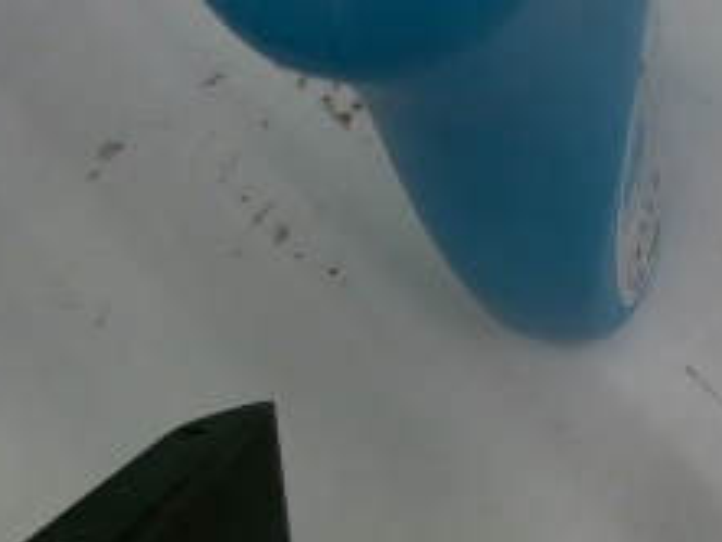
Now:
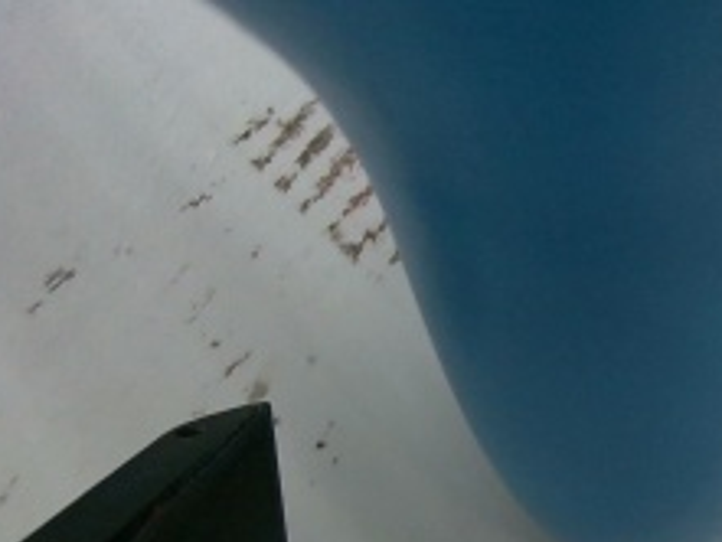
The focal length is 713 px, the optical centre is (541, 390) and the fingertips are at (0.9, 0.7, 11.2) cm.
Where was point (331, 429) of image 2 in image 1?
[340, 259]
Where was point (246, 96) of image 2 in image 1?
out of view
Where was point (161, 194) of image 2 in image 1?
[183, 72]
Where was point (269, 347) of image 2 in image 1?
[286, 199]
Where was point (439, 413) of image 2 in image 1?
[419, 245]
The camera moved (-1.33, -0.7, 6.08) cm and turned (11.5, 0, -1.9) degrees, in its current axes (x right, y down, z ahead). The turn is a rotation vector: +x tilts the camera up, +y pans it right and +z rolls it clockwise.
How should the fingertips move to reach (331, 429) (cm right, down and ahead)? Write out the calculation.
In image 1: (340, 259)
Lens distortion: small
Corrected for the turn = (340, 259) rotated by (-11.5, 0, 1.9) degrees = (345, 397)
Disparity in y = 397 - 429 = -32 px
Pixels from centre = 397 - 390 = 7 px
Depth = (focal length * move down - pixels from centre * move ahead) / disparity = (713 * (-0.7) - 7 * 6.08) / (-32) = (-499.1 - 42.56) / (-32) = -541.66 / (-32) = 16.9 cm
Right of the camera = (x - centre x) * depth / focal length = (331 - 541) * 16.9 / 713 = -5.0 cm
Down from the camera = (y - centre y) * depth / focal length = (429 - 390) * 16.9 / 713 = 0.9 cm
From the fingertips = (right, down, depth) - fingertips = (-5.0, 0.9, 16.9) - (0.9, 0.7, 11.2) = (-5.9, 0.2, 5.7) cm
Between the fingers? no
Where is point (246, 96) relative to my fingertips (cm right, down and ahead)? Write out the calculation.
In image 1: out of view, so can't triangulate
Estimated depth: about 20.7 cm
Right of the camera = (x - centre x) * depth / focal length = (246 - 541) * 20.7 / 713 = -8.6 cm
Down from the camera = (y - centre y) * depth / focal length = (96 - 390) * 20.7 / 713 = -8.5 cm
From the fingertips = (right, down, depth) - fingertips = (-8.6, -8.5, 20.7) - (0.9, 0.7, 11.2) = (-9.5, -9.2, 9.5) cm
Between the fingers? no
